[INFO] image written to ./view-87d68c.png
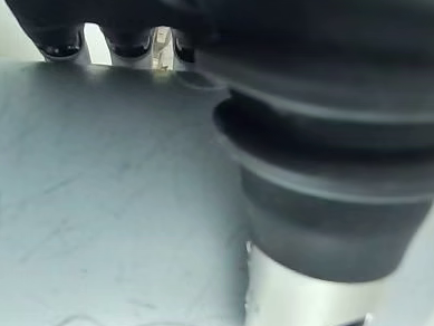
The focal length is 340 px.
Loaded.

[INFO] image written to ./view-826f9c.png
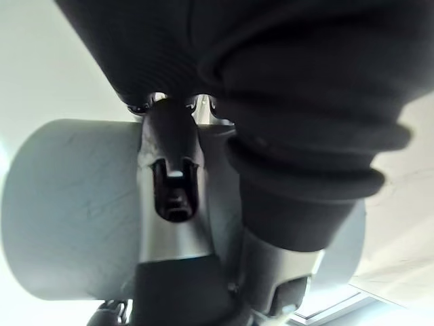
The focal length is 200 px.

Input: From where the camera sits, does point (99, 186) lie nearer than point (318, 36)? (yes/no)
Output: no
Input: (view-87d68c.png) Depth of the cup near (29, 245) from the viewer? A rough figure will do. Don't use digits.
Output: seventy-three millimetres
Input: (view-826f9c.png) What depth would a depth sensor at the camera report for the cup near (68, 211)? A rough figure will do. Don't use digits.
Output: eighty-three millimetres
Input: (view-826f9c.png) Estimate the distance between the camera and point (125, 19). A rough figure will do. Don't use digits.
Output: forty-nine millimetres
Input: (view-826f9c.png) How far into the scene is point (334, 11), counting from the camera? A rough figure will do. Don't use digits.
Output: thirty-seven millimetres
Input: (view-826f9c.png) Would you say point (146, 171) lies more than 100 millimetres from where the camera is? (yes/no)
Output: no
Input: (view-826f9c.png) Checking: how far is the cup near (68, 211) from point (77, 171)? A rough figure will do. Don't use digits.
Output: seventeen millimetres
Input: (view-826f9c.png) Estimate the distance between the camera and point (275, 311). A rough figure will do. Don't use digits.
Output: seventy-nine millimetres
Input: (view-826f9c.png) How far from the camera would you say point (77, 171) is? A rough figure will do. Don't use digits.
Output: eighty-eight millimetres
